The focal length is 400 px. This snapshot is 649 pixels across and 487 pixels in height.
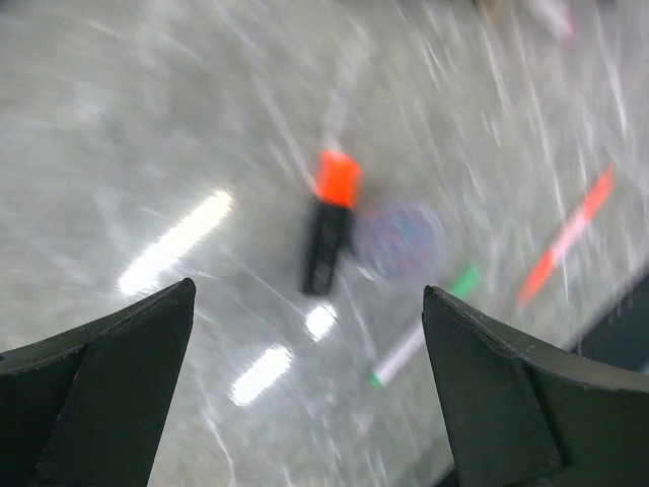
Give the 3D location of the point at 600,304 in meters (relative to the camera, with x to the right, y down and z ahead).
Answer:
(0.245, 0.052, 0.347)

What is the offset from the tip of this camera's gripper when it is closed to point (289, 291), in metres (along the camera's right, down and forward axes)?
(-0.020, 0.017, 0.154)

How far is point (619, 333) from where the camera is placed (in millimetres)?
350

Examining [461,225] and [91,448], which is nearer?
[91,448]

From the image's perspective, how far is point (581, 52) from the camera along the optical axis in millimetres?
333

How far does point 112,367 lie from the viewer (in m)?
0.09

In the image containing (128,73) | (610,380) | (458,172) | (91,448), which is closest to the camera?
(610,380)

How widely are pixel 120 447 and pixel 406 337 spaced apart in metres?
0.25

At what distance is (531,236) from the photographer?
333 mm

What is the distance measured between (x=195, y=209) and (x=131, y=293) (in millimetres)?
76

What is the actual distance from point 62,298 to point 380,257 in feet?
0.76

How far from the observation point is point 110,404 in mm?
91

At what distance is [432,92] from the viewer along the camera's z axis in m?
0.31

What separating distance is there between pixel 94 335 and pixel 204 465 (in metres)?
0.26

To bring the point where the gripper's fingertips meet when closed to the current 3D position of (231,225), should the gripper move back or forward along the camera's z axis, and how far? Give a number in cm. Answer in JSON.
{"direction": "forward", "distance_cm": 14.6}

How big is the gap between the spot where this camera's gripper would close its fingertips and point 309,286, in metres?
0.15

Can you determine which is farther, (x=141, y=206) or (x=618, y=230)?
(x=618, y=230)

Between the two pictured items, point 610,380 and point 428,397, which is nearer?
point 610,380

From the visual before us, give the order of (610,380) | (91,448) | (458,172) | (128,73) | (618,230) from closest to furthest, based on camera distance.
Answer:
1. (610,380)
2. (91,448)
3. (128,73)
4. (458,172)
5. (618,230)

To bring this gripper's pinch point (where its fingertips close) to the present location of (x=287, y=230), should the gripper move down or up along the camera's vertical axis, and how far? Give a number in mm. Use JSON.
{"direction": "up", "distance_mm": 29}

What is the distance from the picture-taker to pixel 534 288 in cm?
33.5

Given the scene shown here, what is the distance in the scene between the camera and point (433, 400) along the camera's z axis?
1.071 ft

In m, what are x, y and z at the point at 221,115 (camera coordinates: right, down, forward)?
(-0.075, -0.096, 0.290)

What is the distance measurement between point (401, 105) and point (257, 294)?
0.607 feet

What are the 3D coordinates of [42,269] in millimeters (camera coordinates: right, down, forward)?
(-198, 16, 276)

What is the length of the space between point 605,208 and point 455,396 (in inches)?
12.64

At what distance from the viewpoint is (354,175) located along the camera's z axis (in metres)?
0.29
